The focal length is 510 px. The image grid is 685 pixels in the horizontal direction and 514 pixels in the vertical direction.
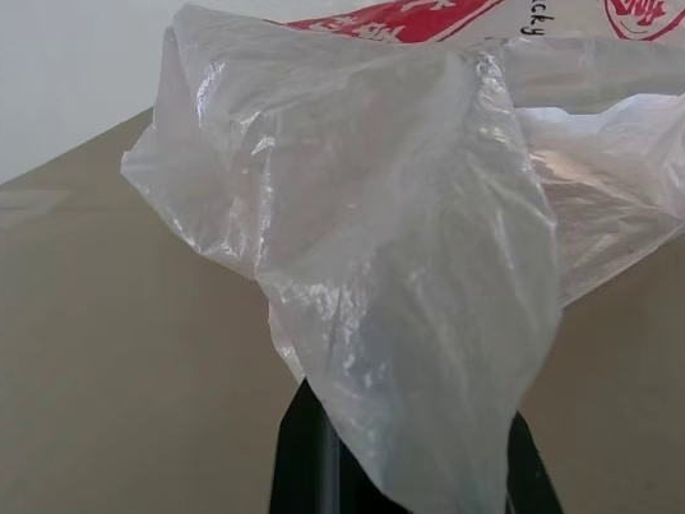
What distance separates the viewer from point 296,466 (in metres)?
0.060

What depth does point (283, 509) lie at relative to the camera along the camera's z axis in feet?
0.186

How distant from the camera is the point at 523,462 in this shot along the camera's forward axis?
66 mm

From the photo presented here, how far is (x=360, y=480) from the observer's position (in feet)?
0.205

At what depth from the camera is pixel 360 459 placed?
62 mm
